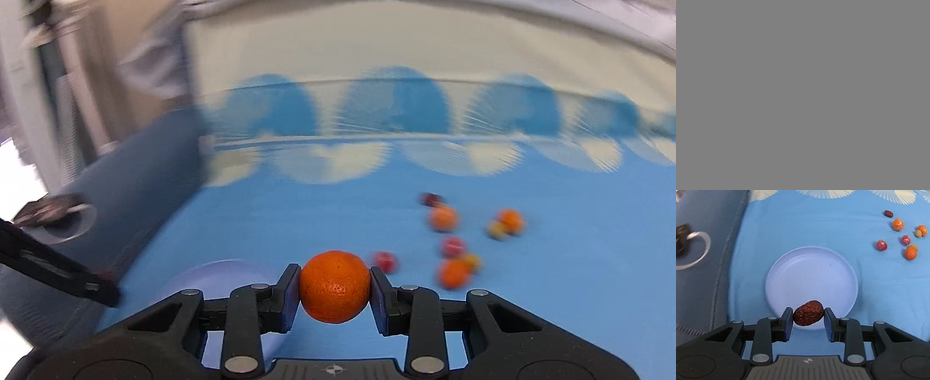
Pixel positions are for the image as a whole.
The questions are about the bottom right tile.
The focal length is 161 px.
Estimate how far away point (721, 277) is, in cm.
33.9
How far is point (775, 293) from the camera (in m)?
0.35
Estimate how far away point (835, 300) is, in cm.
34.8
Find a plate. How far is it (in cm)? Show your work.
Pixel: (779, 279)
Endpoints: (765, 281), (857, 282)
Size in pixels = sqrt((857 - 765)^2 + (282 - 281)^2) = 92 px
Actual size ≈ 20.6 cm
Depth = focal length * actual size / size in pixels = 161 * 20.6 / 92 = 36.1 cm
